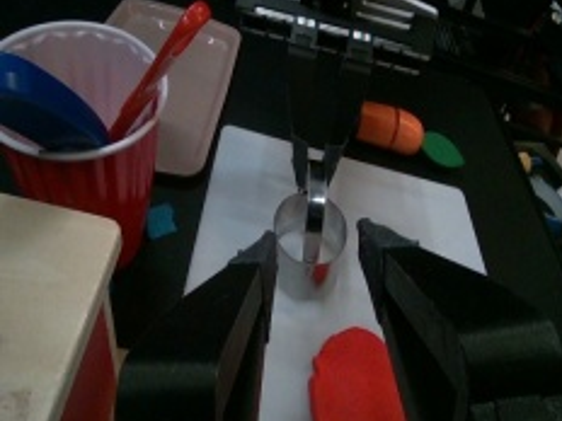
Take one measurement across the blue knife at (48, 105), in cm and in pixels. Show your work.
True size ≈ 2.7 cm
Endpoints: (30, 138), (61, 83)
Size in the image = √((61 - 30)² + (138 - 83)²) = 63 px
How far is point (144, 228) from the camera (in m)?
0.277
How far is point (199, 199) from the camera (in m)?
0.322
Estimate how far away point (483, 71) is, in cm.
57.6
